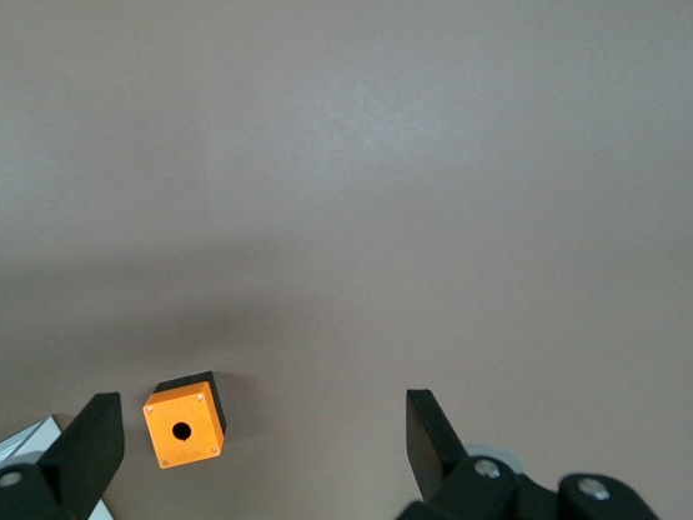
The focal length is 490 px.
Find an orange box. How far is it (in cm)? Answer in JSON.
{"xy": [184, 414], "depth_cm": 54.6}
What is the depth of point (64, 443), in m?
0.119
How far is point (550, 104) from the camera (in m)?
0.573
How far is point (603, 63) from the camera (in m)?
0.569
